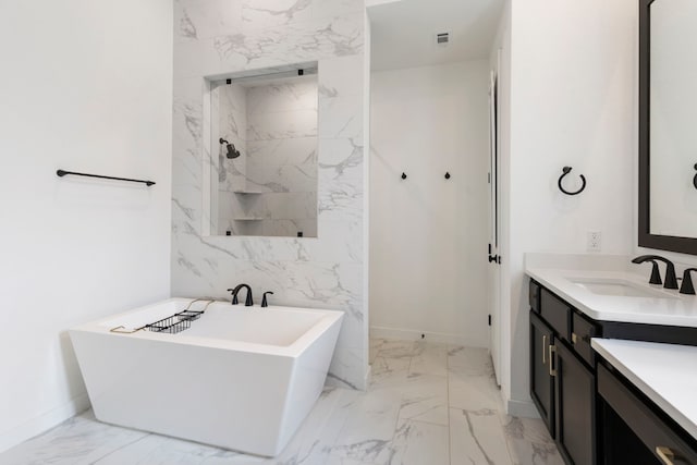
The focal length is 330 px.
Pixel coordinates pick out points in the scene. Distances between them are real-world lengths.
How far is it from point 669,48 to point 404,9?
60.3 inches

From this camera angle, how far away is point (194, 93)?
2760 mm

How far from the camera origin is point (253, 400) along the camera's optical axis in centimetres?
162

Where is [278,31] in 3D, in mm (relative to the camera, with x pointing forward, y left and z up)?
(2535, 540, 1548)

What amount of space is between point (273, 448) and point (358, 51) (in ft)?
8.22

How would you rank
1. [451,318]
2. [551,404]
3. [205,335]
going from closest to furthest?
[551,404] → [205,335] → [451,318]

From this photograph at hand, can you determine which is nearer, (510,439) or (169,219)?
(510,439)

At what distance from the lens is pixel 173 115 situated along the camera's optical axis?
2803mm

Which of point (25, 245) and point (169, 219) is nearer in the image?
point (25, 245)

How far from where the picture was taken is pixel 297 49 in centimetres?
249

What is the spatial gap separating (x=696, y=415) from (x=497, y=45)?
8.71 ft

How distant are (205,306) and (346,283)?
1.10 m

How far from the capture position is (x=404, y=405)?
7.11 feet

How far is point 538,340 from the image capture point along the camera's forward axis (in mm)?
1831

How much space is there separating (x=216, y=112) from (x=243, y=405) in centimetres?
234

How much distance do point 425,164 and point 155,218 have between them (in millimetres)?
2464

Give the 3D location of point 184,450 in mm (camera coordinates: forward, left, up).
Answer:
(1741, 865, -1149)

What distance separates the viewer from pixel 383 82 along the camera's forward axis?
3.35 m

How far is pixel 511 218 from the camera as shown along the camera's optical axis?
2.01m

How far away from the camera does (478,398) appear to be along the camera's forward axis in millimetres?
2258

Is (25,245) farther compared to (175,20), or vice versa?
(175,20)

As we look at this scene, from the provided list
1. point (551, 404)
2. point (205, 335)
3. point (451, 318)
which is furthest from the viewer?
point (451, 318)

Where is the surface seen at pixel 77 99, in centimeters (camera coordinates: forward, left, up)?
(208, 171, 84)
